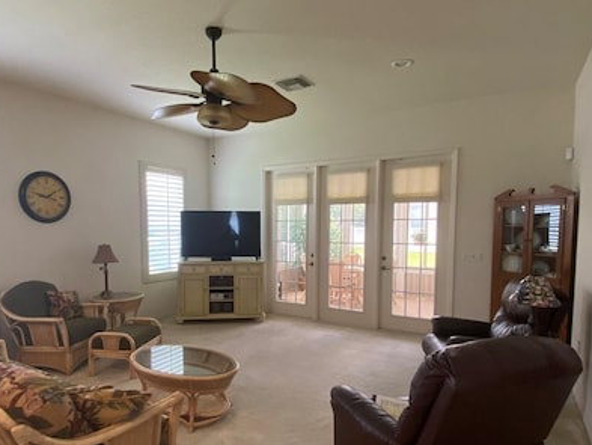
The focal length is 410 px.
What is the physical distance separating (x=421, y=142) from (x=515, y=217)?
1.43 metres

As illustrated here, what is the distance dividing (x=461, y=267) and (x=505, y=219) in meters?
0.75

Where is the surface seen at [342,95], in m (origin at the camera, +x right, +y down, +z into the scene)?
(0.50, -1.38, 4.76)

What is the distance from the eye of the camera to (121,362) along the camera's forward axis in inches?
159

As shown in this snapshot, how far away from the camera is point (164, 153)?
602 cm

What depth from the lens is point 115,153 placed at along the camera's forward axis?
5.27m

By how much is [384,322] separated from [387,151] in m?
2.25

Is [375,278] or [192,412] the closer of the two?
[192,412]

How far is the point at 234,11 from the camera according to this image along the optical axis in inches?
114

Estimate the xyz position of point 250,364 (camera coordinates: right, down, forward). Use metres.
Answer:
(-0.47, 1.45, 4.08)

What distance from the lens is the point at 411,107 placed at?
17.5 ft

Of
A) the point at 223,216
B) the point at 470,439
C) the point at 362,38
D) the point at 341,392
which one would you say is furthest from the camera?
the point at 223,216

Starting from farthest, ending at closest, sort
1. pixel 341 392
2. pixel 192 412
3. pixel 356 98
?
pixel 356 98 > pixel 192 412 > pixel 341 392

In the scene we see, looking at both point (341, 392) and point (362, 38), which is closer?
point (341, 392)

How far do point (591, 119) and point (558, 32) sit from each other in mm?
730

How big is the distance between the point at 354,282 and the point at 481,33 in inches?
133

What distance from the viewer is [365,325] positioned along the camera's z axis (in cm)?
565

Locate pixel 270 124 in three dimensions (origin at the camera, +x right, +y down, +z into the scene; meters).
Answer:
(-0.39, -1.38, 6.06)

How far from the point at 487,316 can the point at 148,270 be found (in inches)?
174

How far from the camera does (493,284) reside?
4.63 metres

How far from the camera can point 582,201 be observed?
3.68m

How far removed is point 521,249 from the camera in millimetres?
4482

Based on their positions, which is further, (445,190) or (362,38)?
(445,190)
